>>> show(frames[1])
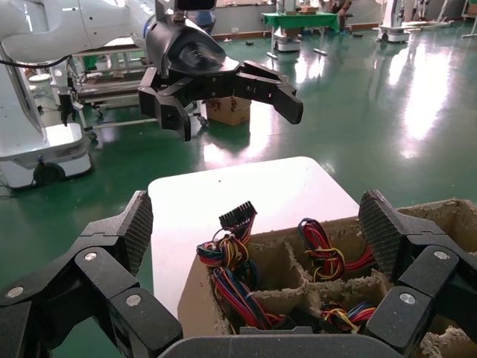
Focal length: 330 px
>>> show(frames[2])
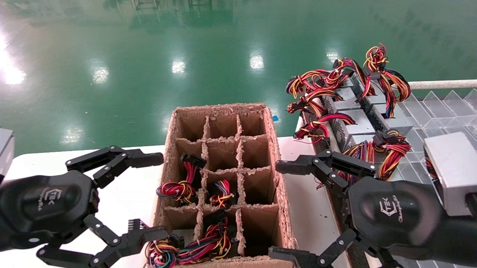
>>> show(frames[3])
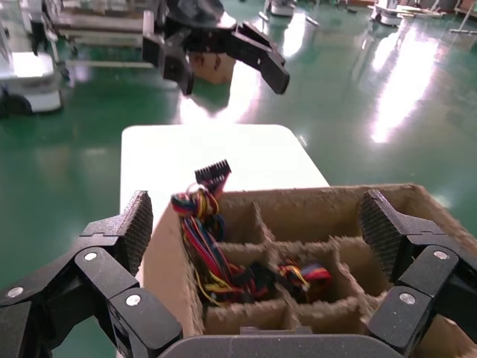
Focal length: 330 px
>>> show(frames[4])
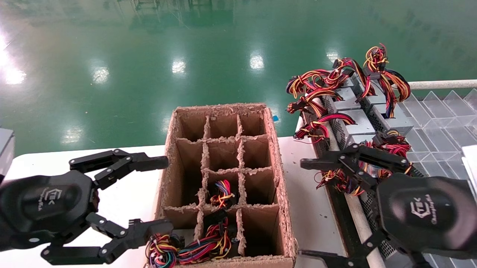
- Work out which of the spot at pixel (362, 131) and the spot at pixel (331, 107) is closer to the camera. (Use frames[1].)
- the spot at pixel (362, 131)
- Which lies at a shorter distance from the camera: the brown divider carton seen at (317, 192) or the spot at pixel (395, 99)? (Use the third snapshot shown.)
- the brown divider carton seen at (317, 192)
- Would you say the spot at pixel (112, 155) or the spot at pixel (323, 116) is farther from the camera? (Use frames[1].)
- the spot at pixel (323, 116)
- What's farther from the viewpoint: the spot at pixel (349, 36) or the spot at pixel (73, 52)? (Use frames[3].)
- the spot at pixel (349, 36)
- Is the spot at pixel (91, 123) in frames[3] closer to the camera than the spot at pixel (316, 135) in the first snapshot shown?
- yep
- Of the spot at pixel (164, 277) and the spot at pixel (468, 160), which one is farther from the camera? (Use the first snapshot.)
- the spot at pixel (468, 160)
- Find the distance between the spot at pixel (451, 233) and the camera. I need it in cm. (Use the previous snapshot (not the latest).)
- around 47 cm
